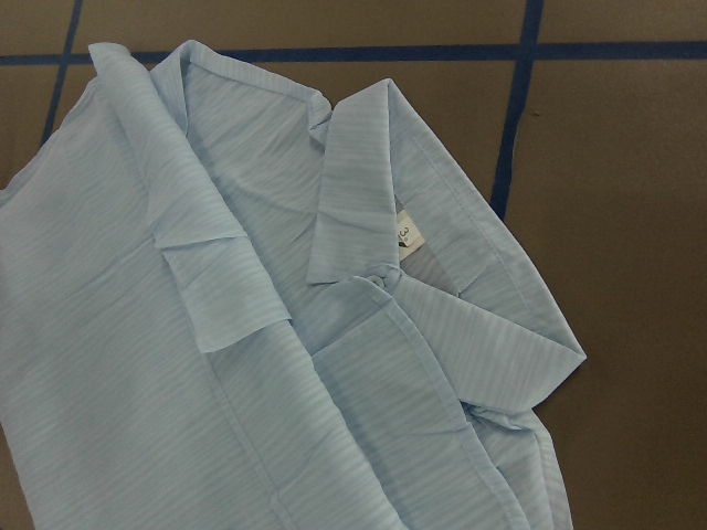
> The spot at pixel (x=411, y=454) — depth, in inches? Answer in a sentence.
In this image, the depth of the spot at pixel (x=411, y=454) is roughly 11.3in.
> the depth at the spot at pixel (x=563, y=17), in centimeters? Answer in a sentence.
Looking through the camera, the spot at pixel (x=563, y=17) is about 29.4cm away.
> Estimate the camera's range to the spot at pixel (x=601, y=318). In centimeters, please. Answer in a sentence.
The spot at pixel (x=601, y=318) appears at a camera distance of 26.6cm.
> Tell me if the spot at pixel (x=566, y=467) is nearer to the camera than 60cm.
yes
